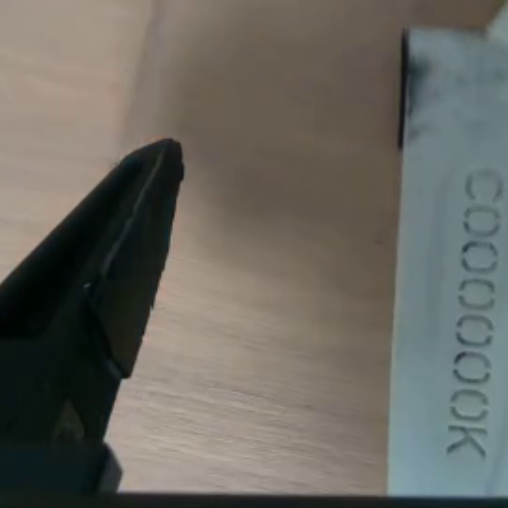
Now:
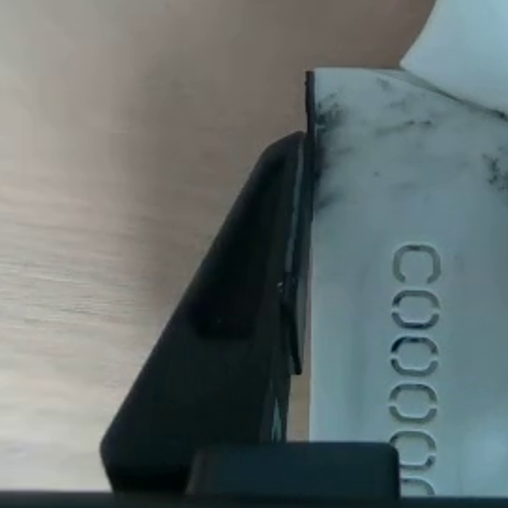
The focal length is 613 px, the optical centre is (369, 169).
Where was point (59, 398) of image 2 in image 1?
[195, 280]
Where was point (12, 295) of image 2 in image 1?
hidden
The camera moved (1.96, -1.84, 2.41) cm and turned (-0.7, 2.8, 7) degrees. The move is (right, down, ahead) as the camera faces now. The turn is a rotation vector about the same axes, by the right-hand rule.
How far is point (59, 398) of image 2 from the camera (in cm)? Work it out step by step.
Same point in image 1: (195, 280)
Lens distortion: small
Without the rotation = (195, 280) rotated by (0.7, -2.8, -7) degrees = (177, 296)
Parallax in x = 177 − 59 = 118 px
Pixels from centre = 177 − 369 = -192 px
Depth = (focal length × move right − pixels from centre × move ahead) / parallax = (613 × 1.96 − (-192) × 2.41) / 118 = (1201.48 − (-462.72)) / 118 = 1664.2 / 118 = 14.1 cm
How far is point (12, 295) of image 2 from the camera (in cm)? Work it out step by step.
Same point in image 1: hidden, so can't triangulate
Depth ≈ 14.0 cm
